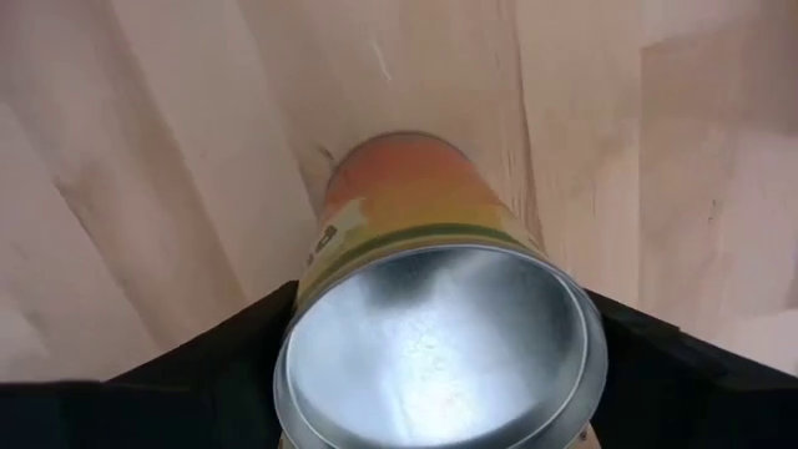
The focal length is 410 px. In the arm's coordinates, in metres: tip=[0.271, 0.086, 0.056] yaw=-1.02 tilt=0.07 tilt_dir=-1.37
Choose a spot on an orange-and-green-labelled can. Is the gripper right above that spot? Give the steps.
Orange-and-green-labelled can: pixel (437, 337)
Where the gripper would land: (434, 295)
Gap right in the picture ~ -0.003 m
Gap up in the picture ~ 0.003 m
Picture right, in the arm's axes = (cos(yaw), sin(yaw)) = (cos(-1.02), sin(-1.02)) = (0.523, -0.852)
Picture up, in the arm's axes = (-sin(yaw), cos(yaw)) = (0.852, 0.523)
Move = gap right * picture right + gap up * picture up = -0.003 * (0.523, -0.852) + 0.003 * (0.852, 0.523) = (0.001, 0.004) m
Target = tip + move = (0.271, 0.086) + (0.001, 0.004) = (0.272, 0.090) m
Length of the move = sqrt(0.001**2 + 0.004**2) = 0.004 m
Lined up (within 0.02 m)? 0.004 < 0.02, so yes
